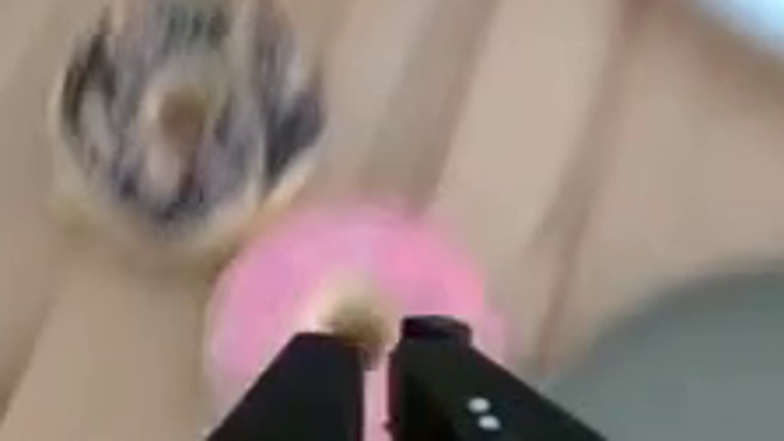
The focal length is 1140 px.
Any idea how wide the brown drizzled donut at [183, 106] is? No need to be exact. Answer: around 0.09 m
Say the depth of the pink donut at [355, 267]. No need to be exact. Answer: around 0.31 m
